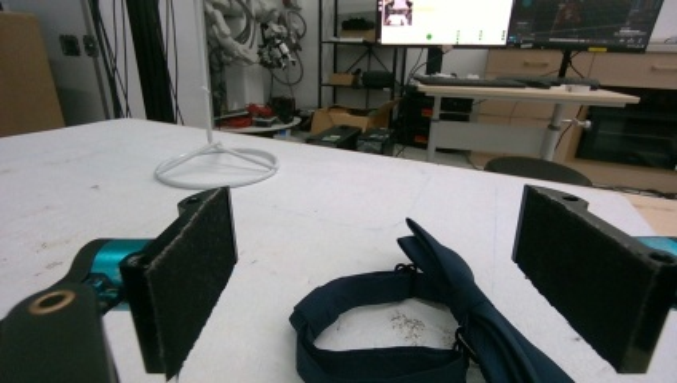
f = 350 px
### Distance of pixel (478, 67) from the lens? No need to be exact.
roughly 2.8 m

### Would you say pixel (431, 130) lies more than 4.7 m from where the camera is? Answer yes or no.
no

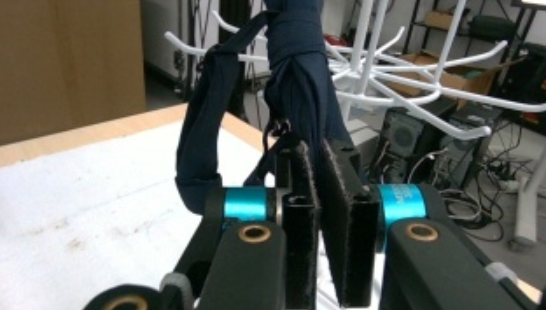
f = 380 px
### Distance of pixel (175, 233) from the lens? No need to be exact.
roughly 0.4 m

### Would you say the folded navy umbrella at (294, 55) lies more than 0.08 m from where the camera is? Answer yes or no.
yes

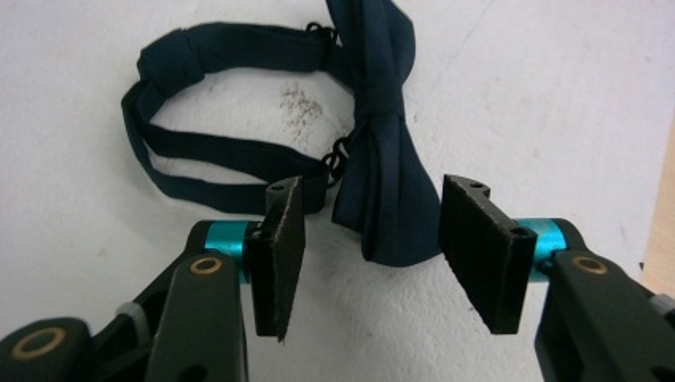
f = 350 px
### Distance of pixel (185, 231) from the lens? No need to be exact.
roughly 0.1 m

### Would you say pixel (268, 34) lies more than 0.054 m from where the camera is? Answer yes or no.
yes

